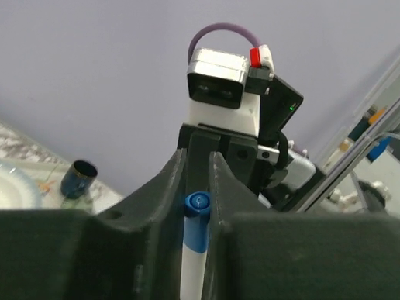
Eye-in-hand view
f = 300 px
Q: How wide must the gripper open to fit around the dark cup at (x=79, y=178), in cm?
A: 6.0 cm
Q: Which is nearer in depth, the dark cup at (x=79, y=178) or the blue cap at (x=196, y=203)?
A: the blue cap
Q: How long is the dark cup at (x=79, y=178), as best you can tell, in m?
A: 0.097 m
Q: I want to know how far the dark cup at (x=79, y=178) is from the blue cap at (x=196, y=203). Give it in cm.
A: 63.8 cm
